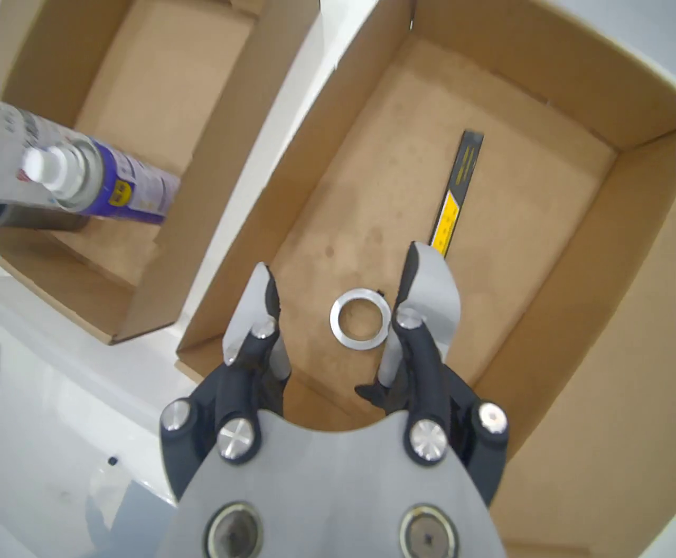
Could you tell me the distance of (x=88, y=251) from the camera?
9.62 inches

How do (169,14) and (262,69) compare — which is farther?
(169,14)

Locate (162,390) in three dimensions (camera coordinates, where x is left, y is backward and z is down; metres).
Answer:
(0.170, -0.238, 0.119)

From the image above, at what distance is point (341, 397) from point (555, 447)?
0.493ft

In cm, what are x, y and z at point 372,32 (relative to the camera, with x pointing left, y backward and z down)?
(-2.3, -15.7, -15.4)

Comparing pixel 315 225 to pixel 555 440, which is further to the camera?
pixel 315 225

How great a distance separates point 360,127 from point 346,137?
0.01 metres

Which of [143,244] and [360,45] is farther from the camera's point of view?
[143,244]

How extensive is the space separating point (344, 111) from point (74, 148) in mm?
172

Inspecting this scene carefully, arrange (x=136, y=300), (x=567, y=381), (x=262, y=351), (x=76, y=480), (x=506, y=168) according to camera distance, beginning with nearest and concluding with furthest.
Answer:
(x=262, y=351) < (x=567, y=381) < (x=136, y=300) < (x=506, y=168) < (x=76, y=480)

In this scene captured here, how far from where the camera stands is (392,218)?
21.0 cm

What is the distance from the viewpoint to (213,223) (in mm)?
220

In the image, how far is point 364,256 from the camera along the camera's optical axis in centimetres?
21.4

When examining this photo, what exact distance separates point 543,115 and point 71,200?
1.104 ft

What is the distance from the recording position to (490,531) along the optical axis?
0.143ft

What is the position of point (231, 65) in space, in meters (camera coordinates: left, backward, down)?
(0.096, -0.221, -0.187)

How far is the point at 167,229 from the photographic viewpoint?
0.17 meters

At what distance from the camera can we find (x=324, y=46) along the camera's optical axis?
0.703 ft

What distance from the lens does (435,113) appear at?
20.3cm

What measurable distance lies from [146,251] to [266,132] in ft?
0.53

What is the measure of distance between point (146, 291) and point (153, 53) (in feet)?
0.79

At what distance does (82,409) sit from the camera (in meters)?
0.25

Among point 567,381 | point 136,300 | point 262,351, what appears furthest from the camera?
point 136,300
